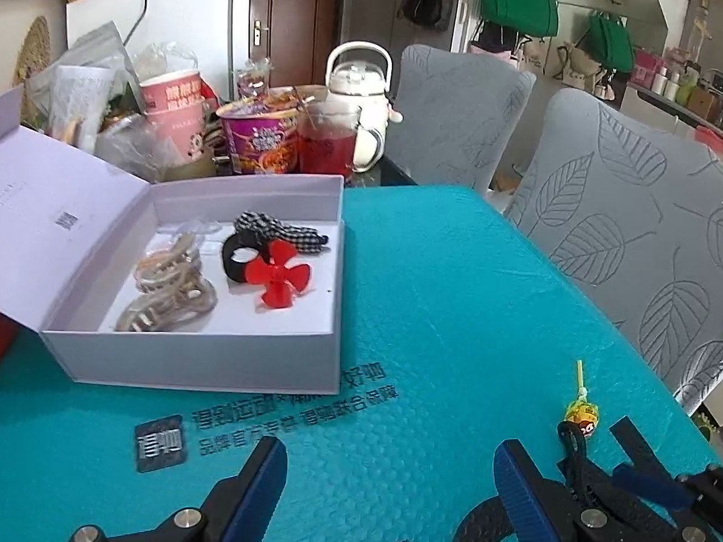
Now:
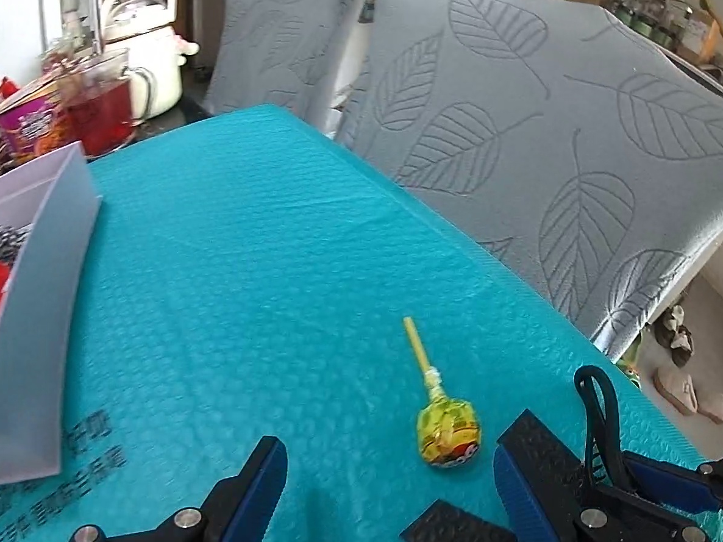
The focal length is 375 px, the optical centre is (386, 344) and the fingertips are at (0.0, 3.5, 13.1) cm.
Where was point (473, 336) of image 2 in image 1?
[601, 371]
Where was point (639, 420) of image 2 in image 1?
[692, 445]
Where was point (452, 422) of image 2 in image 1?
[584, 410]
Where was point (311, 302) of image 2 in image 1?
[509, 332]
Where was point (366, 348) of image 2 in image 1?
[542, 365]
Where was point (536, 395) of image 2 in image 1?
[634, 410]
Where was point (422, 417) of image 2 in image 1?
[575, 402]
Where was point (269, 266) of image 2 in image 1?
[481, 305]
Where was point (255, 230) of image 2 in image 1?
[469, 279]
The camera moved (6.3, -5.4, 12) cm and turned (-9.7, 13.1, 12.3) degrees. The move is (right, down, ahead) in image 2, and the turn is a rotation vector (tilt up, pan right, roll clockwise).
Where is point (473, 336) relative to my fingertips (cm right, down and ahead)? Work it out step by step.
In image 1: (601, 371)
Lens distortion: noticeable, but triangulation still works here
Corrected for the turn = (601, 371) rotated by (9.7, -13.1, -12.3) degrees = (495, 274)
Shift in y = 274 - 336 = -62 px
Pixels from centre = 274 - 344 = -70 px
Depth = (focal length * move down - pixels from centre * move ahead) / shift = (375 * (-5.4) - (-70) * 12) / (-62) = (-2025 - (-840)) / (-62) = -1185 / (-62) = 19.1 cm
Right of the camera = (x - centre x) * depth / focal length = (473 - 386) * 19.1 / 375 = 4.4 cm
Down from the camera = (y - centre y) * depth / focal length = (336 - 344) * 19.1 / 375 = -0.4 cm
Offset = (right, down, depth) - fingertips = (4.4, -0.4, 19.1) - (0.0, 3.5, 13.1) = (4.4, -3.9, 6.0) cm
Would the fingertips close on that exact spot? no
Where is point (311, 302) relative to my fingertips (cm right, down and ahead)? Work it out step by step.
In image 1: (509, 332)
Lens distortion: too large to triangulate
Depth by eye ≈ 18.7 cm
Right of the camera = (x - centre x) * depth / focal length = (311 - 386) * 18.7 / 375 = -3.7 cm
Down from the camera = (y - centre y) * depth / focal length = (302 - 344) * 18.7 / 375 = -2.1 cm
Offset = (right, down, depth) - fingertips = (-3.7, -2.1, 18.7) - (0.0, 3.5, 13.1) = (-3.7, -5.6, 5.6) cm
Would the fingertips close on that exact spot? no
